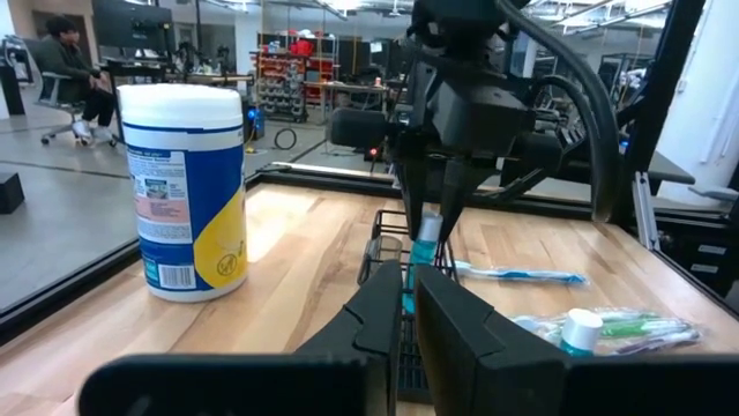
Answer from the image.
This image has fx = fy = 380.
Cropping away the upper part of the picture bit by bit, which of the small blue bottle seen at (x=424, y=244) or the white cap seen at (x=583, y=324) is the last to remain?
Answer: The white cap
Would denying that the small blue bottle seen at (x=424, y=244) is to the right of the white cap seen at (x=583, y=324) be a mistake?
Answer: No
Which direction should the white cap seen at (x=583, y=324) be nudged, right or left, to bring it sideways toward the small blue bottle seen at (x=424, y=244) in the picture?
Answer: Left
To crop the white cap seen at (x=583, y=324) out of the photo while keeping the small blue bottle seen at (x=424, y=244), which edge should you trim from: bottom or top?
Answer: Bottom
